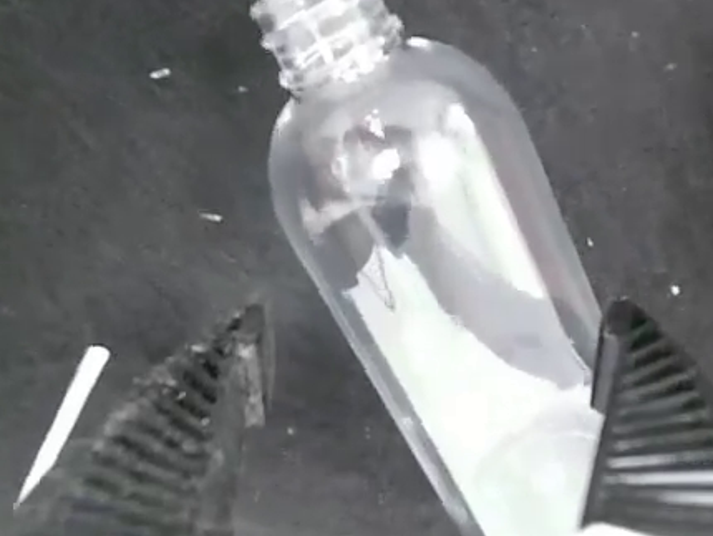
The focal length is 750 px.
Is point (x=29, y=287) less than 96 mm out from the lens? No.
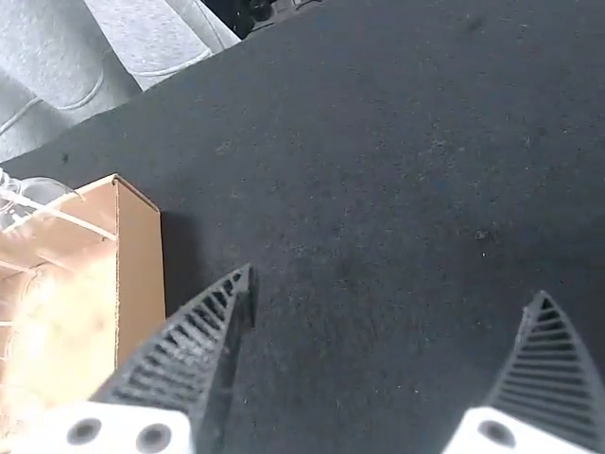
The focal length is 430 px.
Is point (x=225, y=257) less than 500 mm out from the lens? Yes.
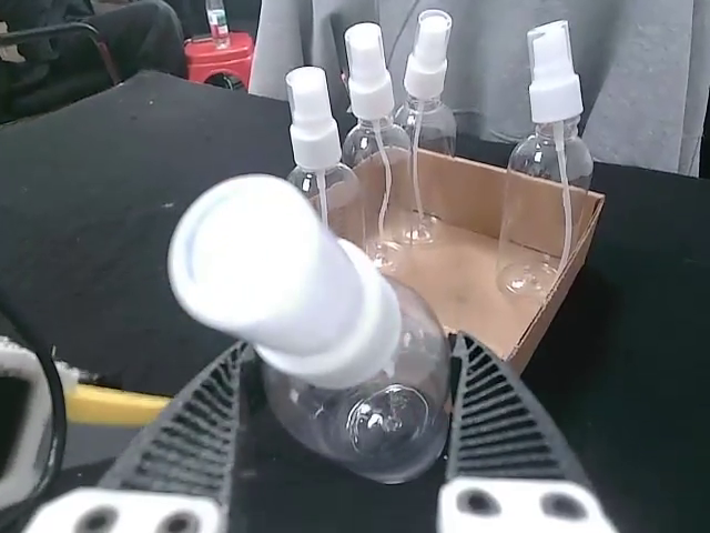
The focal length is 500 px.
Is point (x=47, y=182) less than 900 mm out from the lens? Yes.
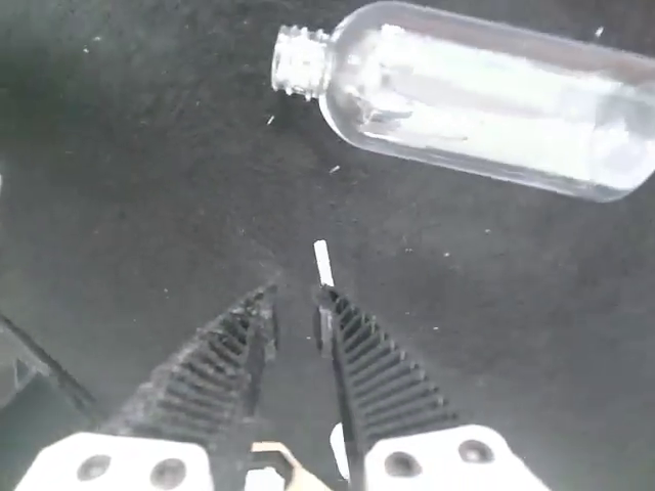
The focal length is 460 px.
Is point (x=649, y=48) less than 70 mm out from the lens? No.
